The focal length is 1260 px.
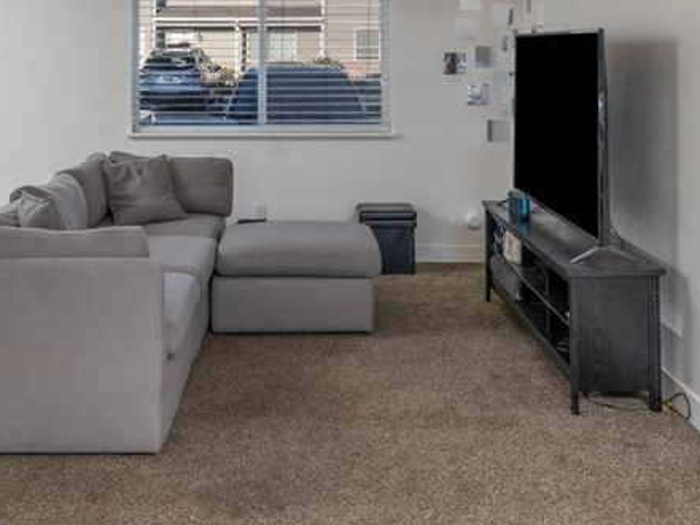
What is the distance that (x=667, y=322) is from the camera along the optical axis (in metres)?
5.14

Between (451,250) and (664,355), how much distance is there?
332 cm

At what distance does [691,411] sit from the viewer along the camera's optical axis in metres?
4.79

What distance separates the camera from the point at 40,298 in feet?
13.2

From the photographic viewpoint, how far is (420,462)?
419 centimetres

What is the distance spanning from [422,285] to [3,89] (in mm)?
3032

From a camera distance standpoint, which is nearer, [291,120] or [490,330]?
[490,330]

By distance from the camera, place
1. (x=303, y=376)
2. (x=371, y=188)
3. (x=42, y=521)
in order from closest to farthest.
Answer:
(x=42, y=521), (x=303, y=376), (x=371, y=188)

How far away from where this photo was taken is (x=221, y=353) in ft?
18.8

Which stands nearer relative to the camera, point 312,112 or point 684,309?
point 684,309

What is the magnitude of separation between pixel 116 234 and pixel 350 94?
14.5ft

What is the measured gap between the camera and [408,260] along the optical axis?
7.98 metres

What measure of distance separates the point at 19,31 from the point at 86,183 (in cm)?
208

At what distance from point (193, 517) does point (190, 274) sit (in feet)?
6.25

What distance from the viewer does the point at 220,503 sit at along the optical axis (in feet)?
12.2

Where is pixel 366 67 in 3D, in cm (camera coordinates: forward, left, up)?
(837, -11, 129)

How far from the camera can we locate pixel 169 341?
433 centimetres

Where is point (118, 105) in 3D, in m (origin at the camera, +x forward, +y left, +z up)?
(8.15, 1.52, 1.03)

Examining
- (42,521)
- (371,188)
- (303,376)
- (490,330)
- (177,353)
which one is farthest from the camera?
(371,188)

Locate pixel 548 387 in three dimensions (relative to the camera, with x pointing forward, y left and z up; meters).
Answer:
(5.22, -0.79, -0.50)

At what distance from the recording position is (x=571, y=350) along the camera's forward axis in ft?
15.9

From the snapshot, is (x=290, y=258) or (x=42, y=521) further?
(x=290, y=258)

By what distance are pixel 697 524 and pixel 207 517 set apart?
139 cm
